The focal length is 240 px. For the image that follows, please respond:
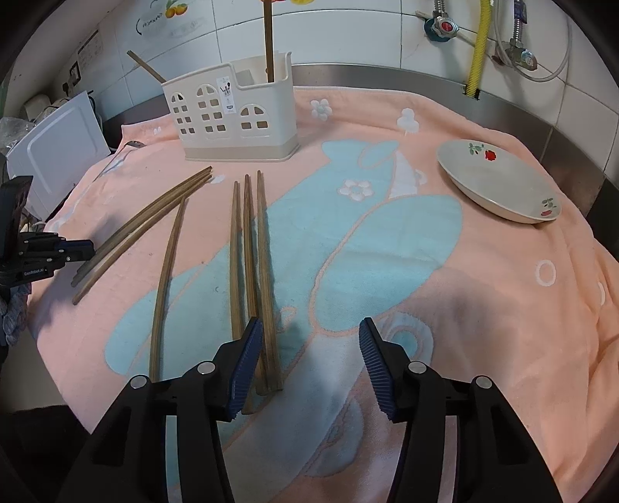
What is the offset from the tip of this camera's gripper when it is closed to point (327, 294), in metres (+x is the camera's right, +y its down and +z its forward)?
(0.011, -0.015, 0.033)

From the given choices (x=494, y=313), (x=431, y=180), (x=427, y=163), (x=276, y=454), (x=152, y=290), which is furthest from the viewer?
(x=427, y=163)

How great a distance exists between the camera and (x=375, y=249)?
18.4 centimetres

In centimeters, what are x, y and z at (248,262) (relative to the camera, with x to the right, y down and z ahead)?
(-4.7, 0.0, 18.0)

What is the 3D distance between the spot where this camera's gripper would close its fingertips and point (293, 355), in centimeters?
2.4

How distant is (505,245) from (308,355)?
20.6cm

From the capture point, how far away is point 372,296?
0.158 m

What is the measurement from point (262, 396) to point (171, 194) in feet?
0.861

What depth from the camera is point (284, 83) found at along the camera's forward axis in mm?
218

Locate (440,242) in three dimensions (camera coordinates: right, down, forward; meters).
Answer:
(0.114, -0.018, 0.184)

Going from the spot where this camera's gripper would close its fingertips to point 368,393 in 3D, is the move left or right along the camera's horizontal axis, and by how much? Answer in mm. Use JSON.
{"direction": "right", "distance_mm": 33}

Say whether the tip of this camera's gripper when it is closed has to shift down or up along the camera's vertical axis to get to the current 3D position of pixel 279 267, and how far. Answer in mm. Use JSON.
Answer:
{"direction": "up", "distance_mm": 33}

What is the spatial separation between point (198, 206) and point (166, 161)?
20.2 cm

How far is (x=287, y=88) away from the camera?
0.228m

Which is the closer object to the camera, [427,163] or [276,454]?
[276,454]

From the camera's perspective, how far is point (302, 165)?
27.7 centimetres

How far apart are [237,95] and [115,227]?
23.3 centimetres

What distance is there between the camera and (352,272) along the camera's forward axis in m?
0.171

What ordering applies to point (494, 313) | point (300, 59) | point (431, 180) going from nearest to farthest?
point (494, 313), point (431, 180), point (300, 59)

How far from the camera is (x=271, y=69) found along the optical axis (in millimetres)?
189

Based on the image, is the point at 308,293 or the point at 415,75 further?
the point at 415,75

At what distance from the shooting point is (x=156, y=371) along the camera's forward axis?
5.14 inches

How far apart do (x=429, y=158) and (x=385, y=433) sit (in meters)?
0.325

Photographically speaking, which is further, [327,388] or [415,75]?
[415,75]

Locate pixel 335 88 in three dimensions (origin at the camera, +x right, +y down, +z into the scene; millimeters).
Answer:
(42, -281, 306)

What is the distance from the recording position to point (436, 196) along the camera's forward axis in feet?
0.744

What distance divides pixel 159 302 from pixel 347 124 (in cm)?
37.0
